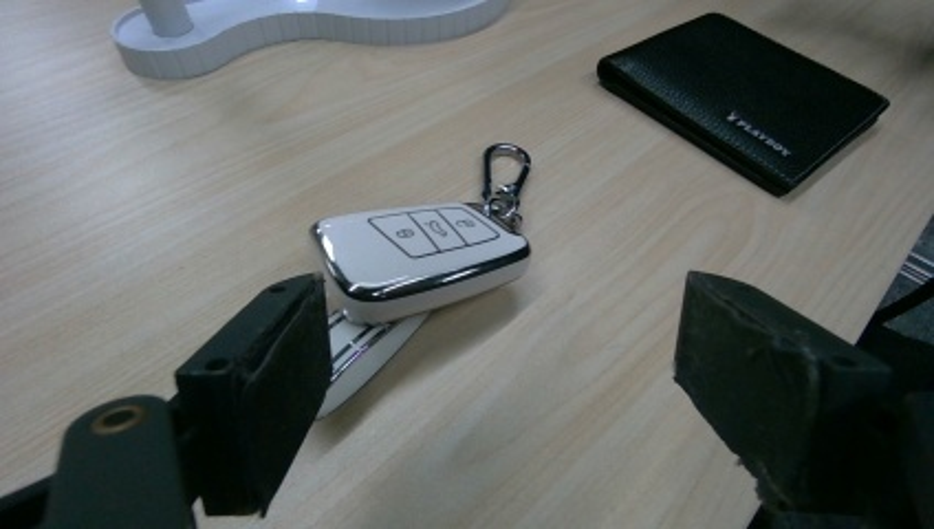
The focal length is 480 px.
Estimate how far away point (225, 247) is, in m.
0.183
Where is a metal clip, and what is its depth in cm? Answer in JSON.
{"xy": [501, 203], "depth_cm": 20.3}
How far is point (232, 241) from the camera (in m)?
0.185
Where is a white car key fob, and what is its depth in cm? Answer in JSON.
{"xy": [417, 258], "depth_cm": 14.4}
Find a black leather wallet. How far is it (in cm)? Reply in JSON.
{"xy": [767, 109], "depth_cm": 24.8}
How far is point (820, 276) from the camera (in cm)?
19.4
